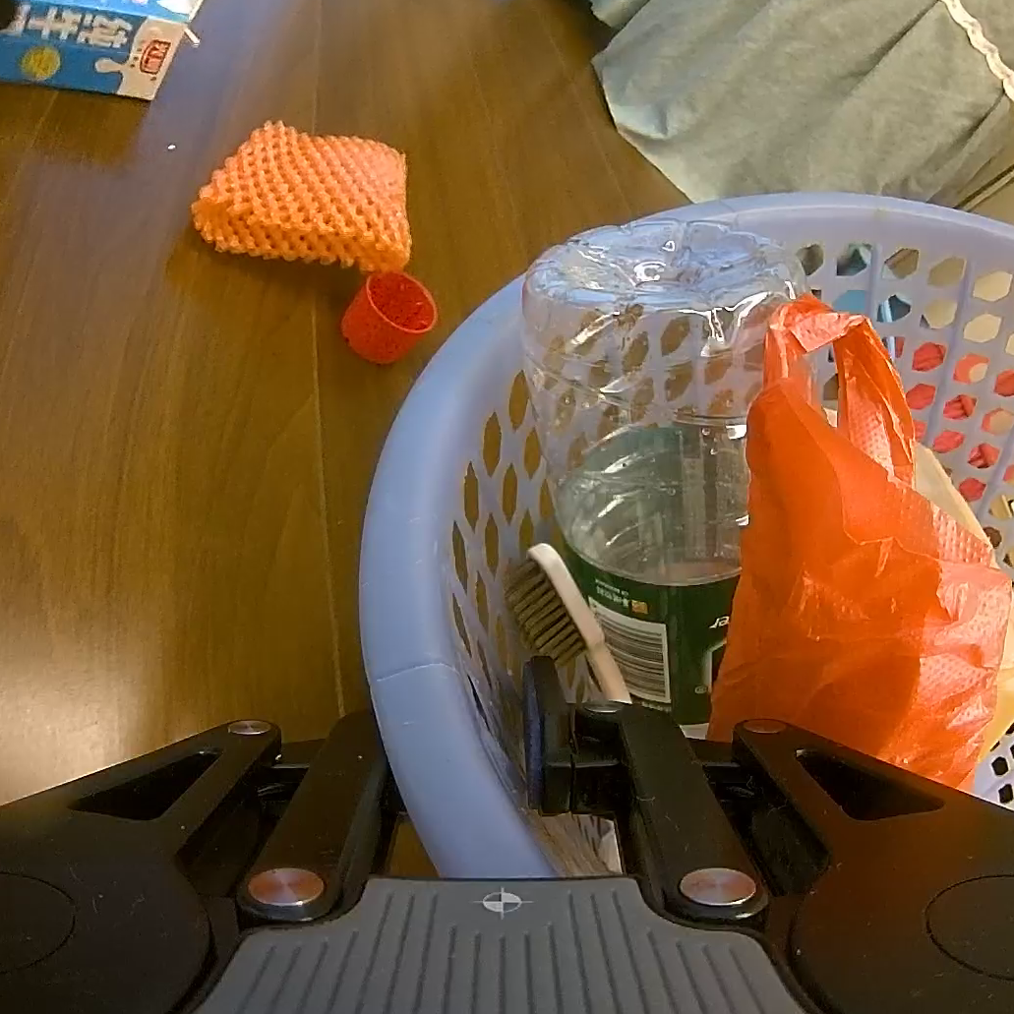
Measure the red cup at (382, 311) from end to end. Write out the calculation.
Actual size ≈ 3.2 cm
Edge pixels: (360, 289), (415, 344)
Apparent size = √((415 - 360)² + (344 - 289)²) = 78 px
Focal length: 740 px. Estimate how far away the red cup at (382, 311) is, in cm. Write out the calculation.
Distance from the camera = focal length × actual size / apparent size = 740 × 3.2 / 78 = 30.4 cm
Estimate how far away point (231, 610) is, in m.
0.217
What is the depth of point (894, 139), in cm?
61.7
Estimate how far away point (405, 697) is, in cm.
9.1
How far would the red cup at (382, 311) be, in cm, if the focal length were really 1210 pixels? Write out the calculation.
Distance from the camera = focal length × actual size / apparent size = 1210 × 3.2 / 78 = 49.6 cm
